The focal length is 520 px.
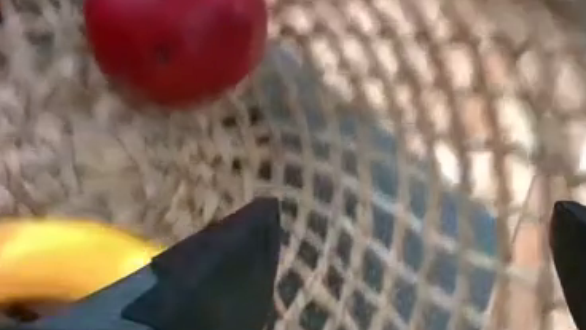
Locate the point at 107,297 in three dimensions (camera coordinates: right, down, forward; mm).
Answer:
(-23, 16, 70)

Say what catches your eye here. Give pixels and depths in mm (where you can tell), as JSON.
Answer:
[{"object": "dark red round fruit", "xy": [174, 18], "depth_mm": 215}, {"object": "banana", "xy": [26, 262]}]

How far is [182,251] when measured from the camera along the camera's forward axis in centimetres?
8.3

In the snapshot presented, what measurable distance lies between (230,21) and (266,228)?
0.474ft

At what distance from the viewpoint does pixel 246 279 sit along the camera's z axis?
87 mm

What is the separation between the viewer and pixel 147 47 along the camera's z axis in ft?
0.72

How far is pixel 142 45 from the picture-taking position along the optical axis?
0.22m

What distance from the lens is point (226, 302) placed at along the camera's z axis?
80 millimetres

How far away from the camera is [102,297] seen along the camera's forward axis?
0.07 m

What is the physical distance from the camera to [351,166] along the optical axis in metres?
0.29

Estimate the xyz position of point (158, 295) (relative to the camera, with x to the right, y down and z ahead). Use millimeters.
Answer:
(-16, 16, 69)

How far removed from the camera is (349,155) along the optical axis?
0.29 m
